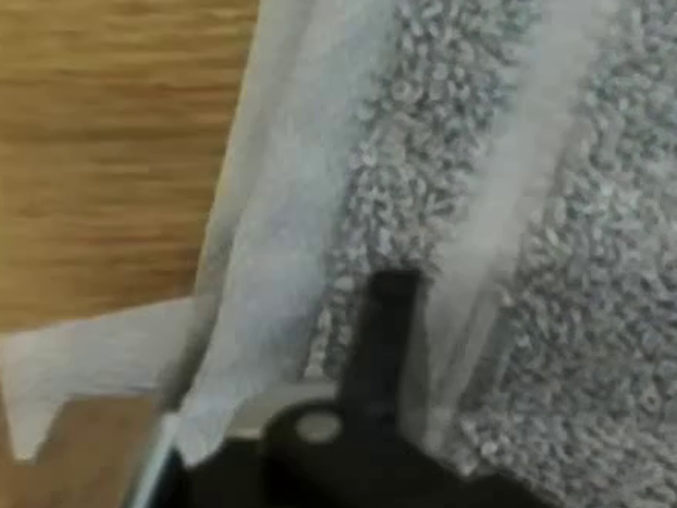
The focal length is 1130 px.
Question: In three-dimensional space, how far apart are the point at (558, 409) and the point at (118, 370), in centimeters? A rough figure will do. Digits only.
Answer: 7

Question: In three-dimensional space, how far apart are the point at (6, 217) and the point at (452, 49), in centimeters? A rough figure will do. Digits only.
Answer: 8

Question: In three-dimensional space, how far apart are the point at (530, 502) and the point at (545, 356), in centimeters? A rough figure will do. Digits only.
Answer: 7

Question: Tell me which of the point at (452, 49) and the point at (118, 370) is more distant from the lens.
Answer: point at (118, 370)

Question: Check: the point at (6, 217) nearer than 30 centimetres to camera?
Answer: yes

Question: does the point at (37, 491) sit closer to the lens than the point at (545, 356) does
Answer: yes

